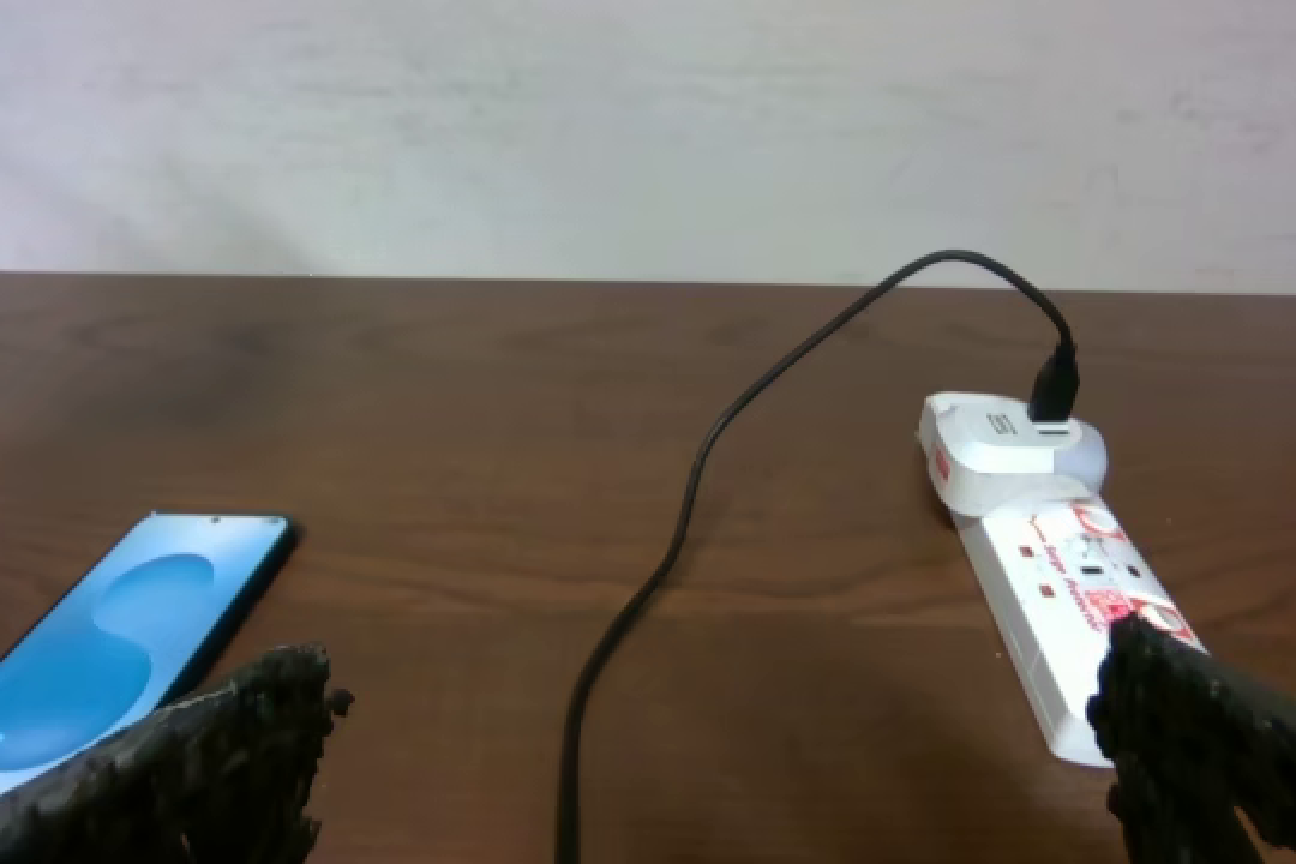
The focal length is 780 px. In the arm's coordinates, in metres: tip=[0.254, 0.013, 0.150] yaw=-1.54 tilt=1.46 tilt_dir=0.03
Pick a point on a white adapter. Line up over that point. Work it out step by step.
White adapter: pixel (1018, 471)
Going straight down, the gripper lands: below the picture
Gap right in the picture ~ 0.136 m
Gap up in the picture ~ 0.206 m
Picture right, in the arm's axes = (cos(yaw), sin(yaw)) = (cos(-1.54), sin(-1.54)) = (0.031, -1.000)
Picture up, in the arm's axes = (-sin(yaw), cos(yaw)) = (1.000, 0.031)
Move = gap right * picture right + gap up * picture up = 0.136 * (0.031, -1.000) + 0.206 * (1.000, 0.031) = (0.210, -0.130) m
Goal = tip + move = (0.254, 0.013) + (0.210, -0.130) = (0.464, -0.117) m
Distance to move = sqrt(0.210**2 + (-0.130)**2) = 0.247 m
Already lined up (within 0.02 m)? 0.247 >= 0.02, so no
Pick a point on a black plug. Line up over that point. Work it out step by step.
Black plug: pixel (1057, 385)
Going straight down, the gripper lands: below the picture
Gap right in the picture ~ 0.155 m
Gap up in the picture ~ 0.230 m
Picture right, in the arm's axes = (cos(yaw), sin(yaw)) = (cos(-1.54), sin(-1.54)) = (0.031, -1.000)
Picture up, in the arm's axes = (-sin(yaw), cos(yaw)) = (1.000, 0.031)
Move = gap right * picture right + gap up * picture up = 0.155 * (0.031, -1.000) + 0.230 * (1.000, 0.031) = (0.235, -0.148) m
Goal = tip + move = (0.254, 0.013) + (0.235, -0.148) = (0.489, -0.135) m
Distance to move = sqrt(0.235**2 + (-0.148)**2) = 0.278 m
Already lined up (within 0.02 m)? 0.278 >= 0.02, so no
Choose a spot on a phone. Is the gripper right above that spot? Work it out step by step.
Phone: pixel (116, 651)
Going straight down, the gripper lands: below the picture
Gap right in the picture ~ -0.217 m
Gap up in the picture ~ 0.141 m
Picture right, in the arm's axes = (cos(yaw), sin(yaw)) = (cos(-1.54), sin(-1.54)) = (0.031, -1.000)
Picture up, in the arm's axes = (-sin(yaw), cos(yaw)) = (1.000, 0.031)
Move = gap right * picture right + gap up * picture up = -0.217 * (0.031, -1.000) + 0.141 * (1.000, 0.031) = (0.134, 0.221) m
Goal = tip + move = (0.254, 0.013) + (0.134, 0.221) = (0.388, 0.234) m
Distance to move = sqrt(0.134**2 + 0.221**2) = 0.258 m
Lined up (within 0.02 m)? 0.258 >= 0.02, so no
